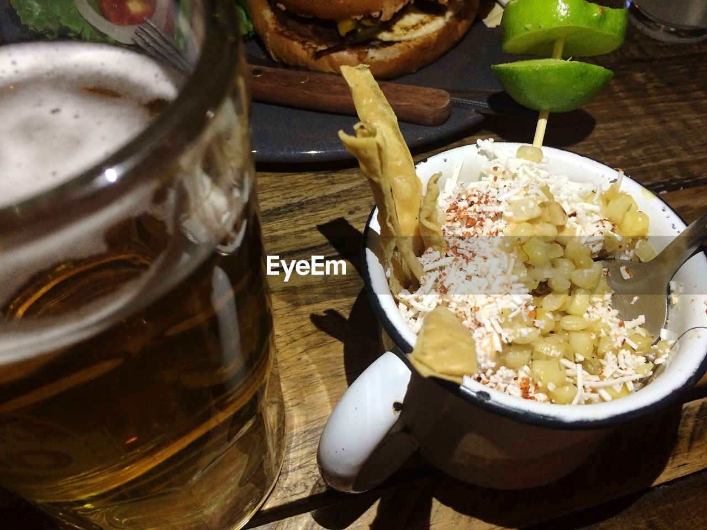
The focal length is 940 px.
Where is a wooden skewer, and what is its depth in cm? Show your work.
Pixel: (547, 113)
Endpoints: (537, 147), (560, 38)
Size in pixels = √((560 − 537)² + (147 − 38)²) = 111 px
Actual size ≈ 4.2 cm
Distance = focal length × actual size ÷ size in pixels = 940 × 4.2 ÷ 111 = 35.6 cm
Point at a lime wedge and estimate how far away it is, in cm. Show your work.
Pixel: (552, 83)
Endpoints: (499, 80), (606, 84)
Size in pixels = √((606 − 499)² + (84 − 80)²) = 107 px
Actual size ≈ 4.2 cm
Distance = focal length × actual size ÷ size in pixels = 940 × 4.2 ÷ 107 = 36.9 cm
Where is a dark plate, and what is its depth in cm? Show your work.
Pixel: (325, 128)
Endpoints: (252, 143), (507, 60)
Size in pixels = √((507 − 252)² + (143 − 60)²) = 268 px
Actual size ≈ 11.9 cm
Distance = focal length × actual size ÷ size in pixels = 940 × 11.9 ÷ 268 = 41.7 cm
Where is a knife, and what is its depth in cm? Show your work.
Pixel: (394, 92)
Endpoints: (248, 83), (534, 115)
Size in pixels = √((534 − 248)² + (115 − 83)²) = 288 px
Actual size ≈ 12.9 cm
Distance = focal length × actual size ÷ size in pixels = 940 × 12.9 ÷ 288 = 42.1 cm
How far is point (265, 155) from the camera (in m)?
0.396
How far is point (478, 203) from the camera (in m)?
0.313
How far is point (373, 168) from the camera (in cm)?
27.6
